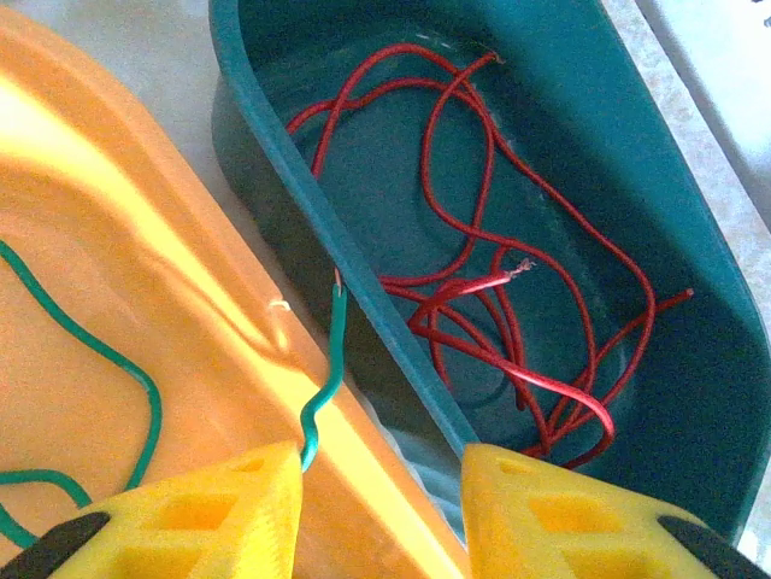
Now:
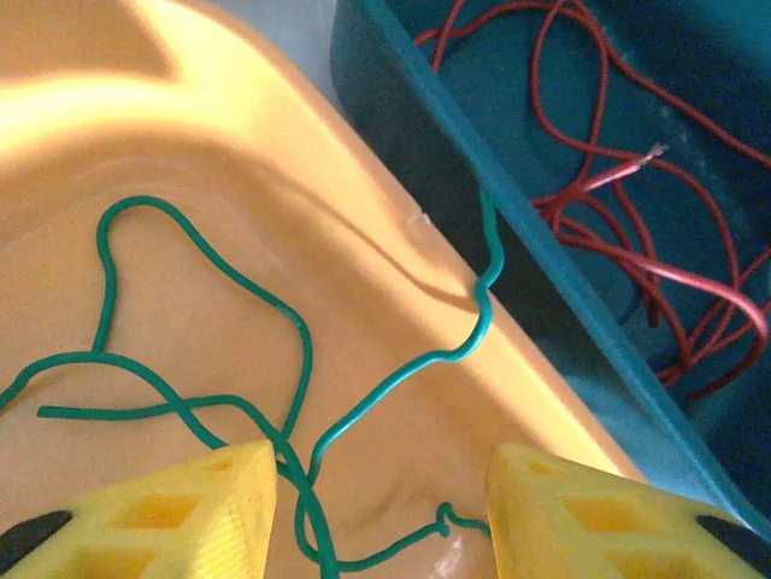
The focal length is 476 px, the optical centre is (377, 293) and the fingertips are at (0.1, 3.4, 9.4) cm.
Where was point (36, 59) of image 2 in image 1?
out of view
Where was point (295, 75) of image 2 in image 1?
[165, 146]
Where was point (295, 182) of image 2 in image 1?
[153, 247]
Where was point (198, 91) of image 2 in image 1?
[54, 135]
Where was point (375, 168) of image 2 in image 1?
[238, 252]
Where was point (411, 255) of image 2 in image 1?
[268, 338]
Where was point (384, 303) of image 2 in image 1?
[239, 376]
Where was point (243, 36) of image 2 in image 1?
[111, 97]
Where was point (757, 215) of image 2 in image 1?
[615, 298]
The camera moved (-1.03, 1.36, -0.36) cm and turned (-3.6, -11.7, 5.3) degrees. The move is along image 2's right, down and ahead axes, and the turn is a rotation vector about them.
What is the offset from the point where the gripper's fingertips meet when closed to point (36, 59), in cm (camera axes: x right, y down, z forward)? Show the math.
In image 1: out of view, so can't triangulate
Depth ≈ 10.1 cm
Right of the camera = (x − centre x) × depth / focal length = (36 − 377) × 10.1 / 476 = -7.2 cm
Down from the camera = (y − centre y) × depth / focal length = (59 − 293) × 10.1 / 476 = -5.0 cm
Offset = (right, down, depth) − fingertips = (-7.2, -5.0, 10.1) − (0.1, 3.4, 9.4) = (-7.3, -8.4, 0.7) cm
Between the fingers? no
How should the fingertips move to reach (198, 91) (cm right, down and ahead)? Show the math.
In image 1: (54, 135)
Lens distortion: small
Corrected for the turn = (54, 135) rotated by (3.6, 11.7, -5.3) degrees = (163, 144)
Shift in y = 144 − 91 = 53 px
Pixels from centre = 144 − 293 = -149 px
Depth = (focal length × move down − pixels from centre × move ahead) / shift = (476 × 1.36 − (-149) × (-0.36)) / 53 = (647.36 − 53.64) / 53 = 593.72 / 53 = 11.2 cm
Right of the camera = (x − centre x) × depth / focal length = (198 − 377) × 11.2 / 476 = -4.2 cm
Down from the camera = (y − centre y) × depth / focal length = (91 − 293) × 11.2 / 476 = -4.8 cm
Offset = (right, down, depth) − fingertips = (-4.2, -4.8, 11.2) − (0.1, 3.4, 9.4) = (-4.3, -8.2, 1.8) cm
Between the fingers? no
